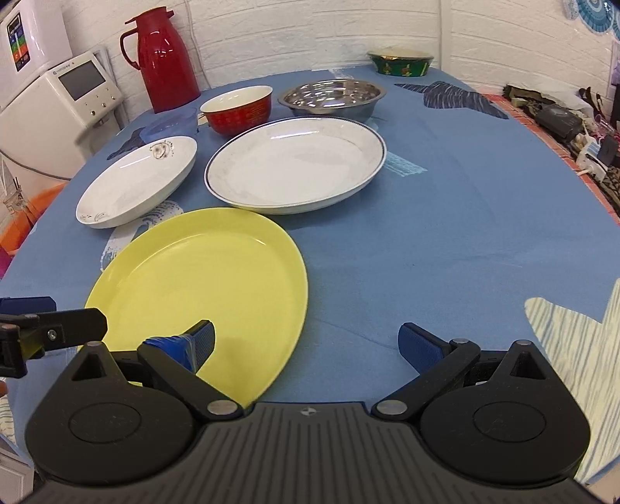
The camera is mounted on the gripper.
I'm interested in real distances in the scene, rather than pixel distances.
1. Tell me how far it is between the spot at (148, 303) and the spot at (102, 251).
Roughly 12.6 cm.
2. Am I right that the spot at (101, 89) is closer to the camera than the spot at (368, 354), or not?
No.
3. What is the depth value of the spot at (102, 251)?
26.3 cm or so.
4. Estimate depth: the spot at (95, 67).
Looks like 54.9 cm.
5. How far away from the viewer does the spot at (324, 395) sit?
Close to 14.8 cm.
